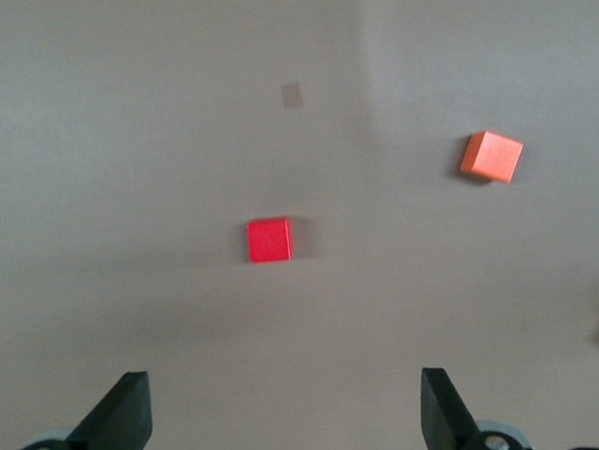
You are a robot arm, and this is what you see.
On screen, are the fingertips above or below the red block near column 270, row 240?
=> In the shot, the fingertips are below the red block near column 270, row 240.
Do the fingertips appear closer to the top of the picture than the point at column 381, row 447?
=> Yes.
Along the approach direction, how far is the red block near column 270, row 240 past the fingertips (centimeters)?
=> It's 38.2 cm.
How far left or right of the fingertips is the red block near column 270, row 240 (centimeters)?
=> It comes to 4.6 cm left.
